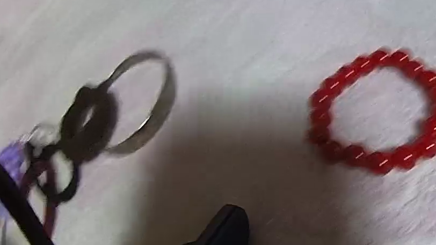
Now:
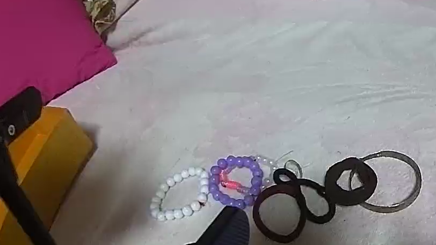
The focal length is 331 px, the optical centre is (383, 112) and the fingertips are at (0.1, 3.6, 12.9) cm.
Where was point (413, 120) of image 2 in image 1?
out of view
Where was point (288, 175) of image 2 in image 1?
[36, 149]
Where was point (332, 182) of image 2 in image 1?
[69, 134]
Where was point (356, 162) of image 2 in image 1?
[95, 92]
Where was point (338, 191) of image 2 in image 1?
[73, 144]
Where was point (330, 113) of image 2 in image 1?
[85, 41]
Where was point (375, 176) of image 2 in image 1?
[118, 101]
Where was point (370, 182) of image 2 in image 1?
[112, 114]
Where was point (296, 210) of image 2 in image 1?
[42, 199]
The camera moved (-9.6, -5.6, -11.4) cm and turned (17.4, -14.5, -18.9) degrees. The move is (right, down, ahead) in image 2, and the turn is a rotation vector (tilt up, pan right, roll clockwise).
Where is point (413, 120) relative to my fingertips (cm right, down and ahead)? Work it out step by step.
Match in image 1: out of view, so can't triangulate
Depth ≈ 34.2 cm
Right of the camera = (x - centre x) * depth / focal length = (413 - 383) * 34.2 / 331 = 3.1 cm
Down from the camera = (y - centre y) * depth / focal length = (120 - 112) * 34.2 / 331 = 0.8 cm
From the fingertips = (right, down, depth) - fingertips = (3.1, 0.8, 34.2) - (0.1, 3.6, 12.9) = (3.0, -2.8, 21.3) cm
Between the fingers? no
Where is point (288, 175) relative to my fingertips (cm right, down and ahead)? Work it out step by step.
Match in image 1: (36, 149)
Lens distortion: too large to triangulate
Depth ≈ 28.2 cm
Right of the camera ≈ -8.4 cm
Down from the camera ≈ 5.6 cm
From the fingertips = (right, down, depth) - fingertips = (-8.4, 5.6, 28.2) - (0.1, 3.6, 12.9) = (-8.5, 2.0, 15.3) cm
Between the fingers? no
